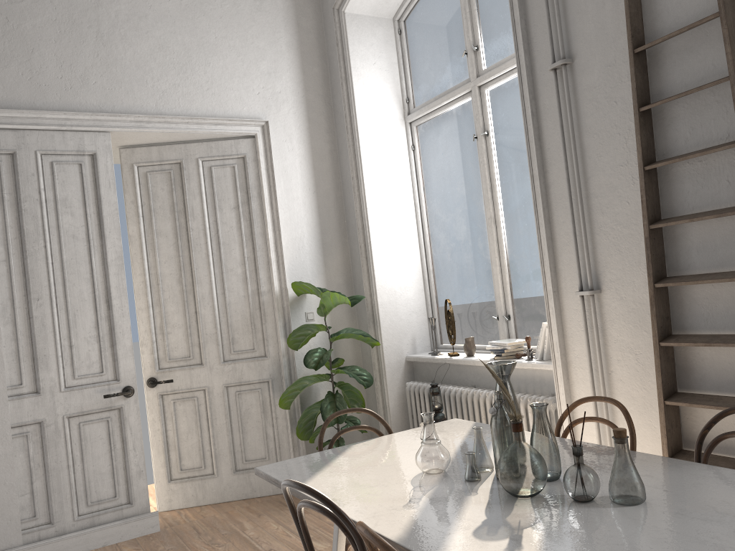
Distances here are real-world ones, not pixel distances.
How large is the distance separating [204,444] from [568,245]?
316 cm

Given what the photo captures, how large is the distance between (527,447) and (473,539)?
1.32 ft

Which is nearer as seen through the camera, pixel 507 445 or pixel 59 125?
pixel 507 445

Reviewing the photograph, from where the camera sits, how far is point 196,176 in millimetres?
4959

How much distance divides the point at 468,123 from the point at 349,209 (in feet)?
4.01

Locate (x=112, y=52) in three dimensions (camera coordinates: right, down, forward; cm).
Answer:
(-181, -163, 452)

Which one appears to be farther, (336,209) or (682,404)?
(336,209)

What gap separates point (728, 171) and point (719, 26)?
577mm

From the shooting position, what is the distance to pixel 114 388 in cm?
439

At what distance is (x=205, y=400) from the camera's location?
194 inches

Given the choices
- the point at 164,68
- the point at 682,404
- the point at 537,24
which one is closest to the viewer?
the point at 682,404

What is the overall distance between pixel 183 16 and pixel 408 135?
76.9 inches

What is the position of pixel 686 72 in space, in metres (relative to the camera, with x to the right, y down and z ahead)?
(1.34, -0.87, 2.67)

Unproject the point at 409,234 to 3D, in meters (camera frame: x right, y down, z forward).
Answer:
(0.34, -0.38, 5.23)

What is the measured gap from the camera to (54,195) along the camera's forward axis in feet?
14.1

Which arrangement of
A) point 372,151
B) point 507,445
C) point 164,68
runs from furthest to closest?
point 372,151 → point 164,68 → point 507,445

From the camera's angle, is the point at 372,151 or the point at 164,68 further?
the point at 372,151

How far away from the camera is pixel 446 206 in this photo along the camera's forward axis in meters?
4.99

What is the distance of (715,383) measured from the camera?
8.79ft

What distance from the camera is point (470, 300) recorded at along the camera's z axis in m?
4.83

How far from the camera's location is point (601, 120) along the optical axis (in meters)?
3.06

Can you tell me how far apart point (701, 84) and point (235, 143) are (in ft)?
11.2

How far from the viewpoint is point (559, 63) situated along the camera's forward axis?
317cm
